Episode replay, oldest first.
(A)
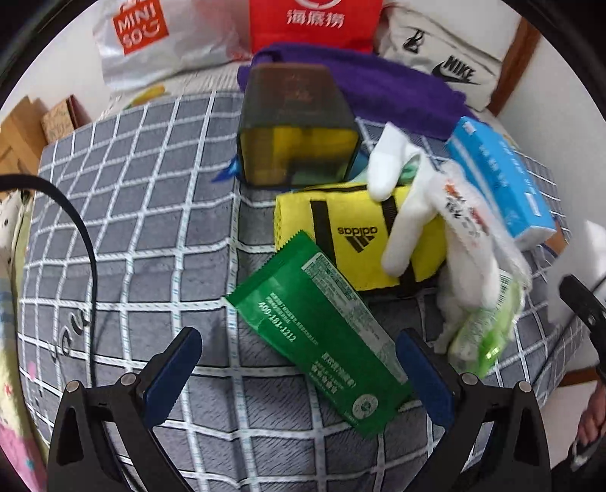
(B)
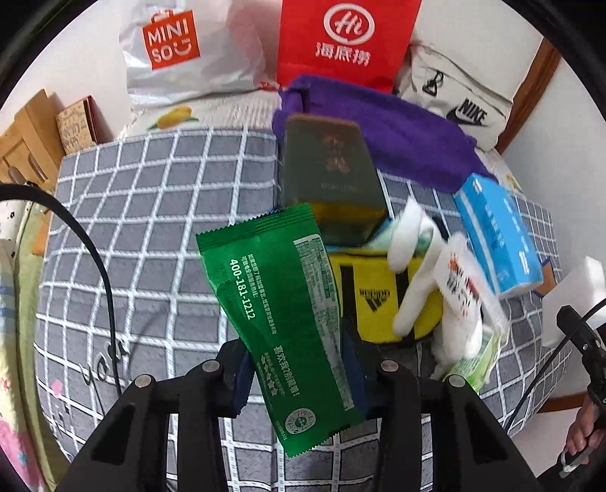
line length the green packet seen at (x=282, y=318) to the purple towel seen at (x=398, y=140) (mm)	335
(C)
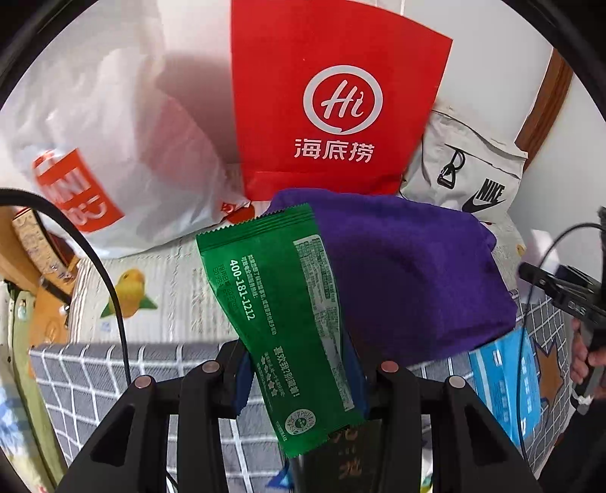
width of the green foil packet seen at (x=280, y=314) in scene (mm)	45
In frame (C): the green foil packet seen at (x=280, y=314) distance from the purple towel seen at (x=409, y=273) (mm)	233
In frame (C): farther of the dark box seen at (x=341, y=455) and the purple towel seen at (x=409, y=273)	purple towel
